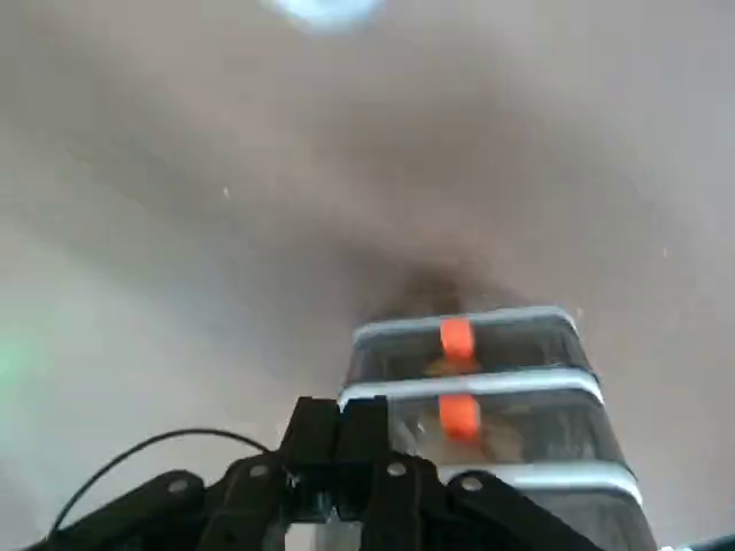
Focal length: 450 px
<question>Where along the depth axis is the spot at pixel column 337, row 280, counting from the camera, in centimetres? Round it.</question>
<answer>26 centimetres</answer>
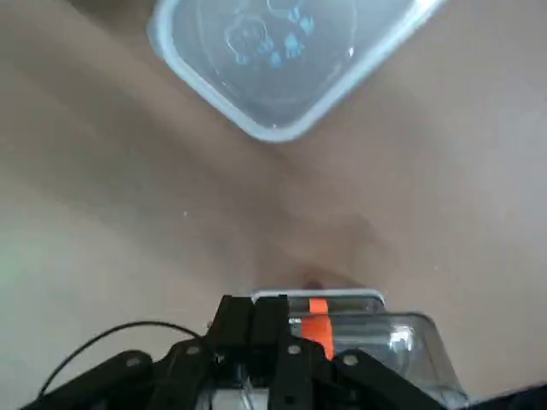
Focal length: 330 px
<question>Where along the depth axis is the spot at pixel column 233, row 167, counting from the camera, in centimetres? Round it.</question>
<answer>25 centimetres</answer>
